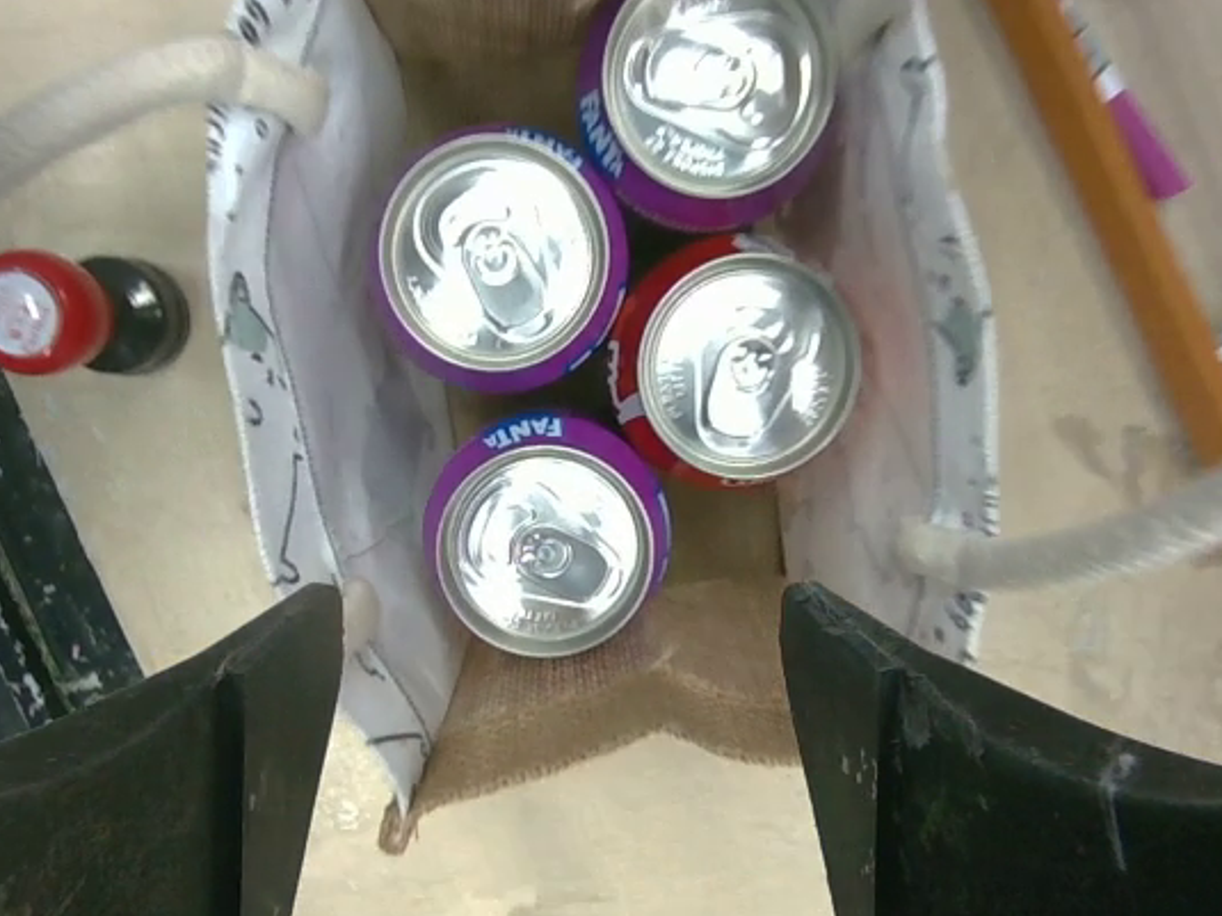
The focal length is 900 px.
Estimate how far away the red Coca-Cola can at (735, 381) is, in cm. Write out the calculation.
Physical size ≈ 6.2 cm
Endpoints: (735, 234), (735, 485)
Apparent size = 485 − 234 = 251 px
Depth = focal length × physical size / apparent size = 900 × 6.2 / 251 = 22.2 cm
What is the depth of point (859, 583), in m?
0.245
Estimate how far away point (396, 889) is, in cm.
36.7
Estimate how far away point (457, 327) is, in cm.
21.3
